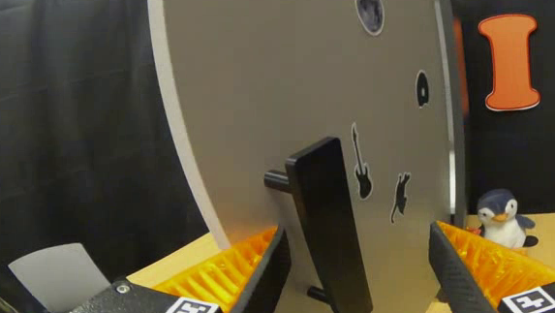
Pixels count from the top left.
Q1. What's the depth of pixel (453, 277) in this frame?
A: 222 mm
B: 107 mm
C: 154 mm
D: 75 mm
A1. B

Q2. How far away does pixel (554, 41) sit from the point where this was shot?
A: 531 mm
B: 792 mm
C: 356 mm
A2. A

Q3. The small plush penguin at (503, 218) — depth?
A: 581 mm
B: 111 mm
C: 334 mm
D: 192 mm
A3. A

Q4. Camera distance of pixel (122, 211)?
A: 2117 mm
B: 685 mm
C: 1205 mm
D: 3722 mm
A4. C

Q5. Please verify whether the lens is less than 330 mm from pixel (549, 15).
A: No
B: Yes
A5. A

Q6. Estimate the camera's range to pixel (140, 14).
A: 2263 mm
B: 536 mm
C: 1101 mm
A6. C

Q7. Distance to pixel (79, 62) exceeds distance to pixel (218, 271) by how much?
A: 481 mm
B: 855 mm
A7. B

Q8. Say how far pixel (549, 15) is from the small plush penguin at (503, 218).
A: 615 mm
B: 2338 mm
C: 316 mm
D: 1200 mm
A8. A

